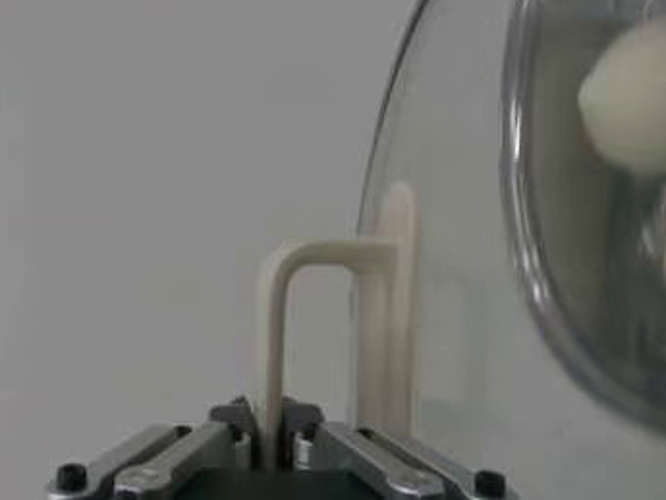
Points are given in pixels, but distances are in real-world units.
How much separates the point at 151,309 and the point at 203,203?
97mm

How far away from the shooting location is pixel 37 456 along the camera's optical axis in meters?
0.50

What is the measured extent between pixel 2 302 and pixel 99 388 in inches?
4.34

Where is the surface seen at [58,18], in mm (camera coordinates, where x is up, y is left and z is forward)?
(192, 226, 497)

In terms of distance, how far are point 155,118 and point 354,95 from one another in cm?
16.4

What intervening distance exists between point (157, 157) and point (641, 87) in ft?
1.14

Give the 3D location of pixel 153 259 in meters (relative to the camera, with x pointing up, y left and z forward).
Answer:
(-0.008, 0.149, 0.509)

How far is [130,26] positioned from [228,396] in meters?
0.32

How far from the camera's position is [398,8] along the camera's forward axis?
0.52 meters

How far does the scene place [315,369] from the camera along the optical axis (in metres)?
0.52

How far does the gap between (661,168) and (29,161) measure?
44.5cm

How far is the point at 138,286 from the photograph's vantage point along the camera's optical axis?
19.99 inches

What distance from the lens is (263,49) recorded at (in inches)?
20.33

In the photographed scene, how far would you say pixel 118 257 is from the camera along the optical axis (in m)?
0.51

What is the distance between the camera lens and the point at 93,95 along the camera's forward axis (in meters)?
0.50

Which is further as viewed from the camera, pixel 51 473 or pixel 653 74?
pixel 51 473

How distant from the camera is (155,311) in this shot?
0.51m

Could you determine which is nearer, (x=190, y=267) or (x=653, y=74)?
(x=653, y=74)

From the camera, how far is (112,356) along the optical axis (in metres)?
0.50

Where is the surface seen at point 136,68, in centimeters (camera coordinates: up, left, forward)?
(15.0, 16.3, 50.7)
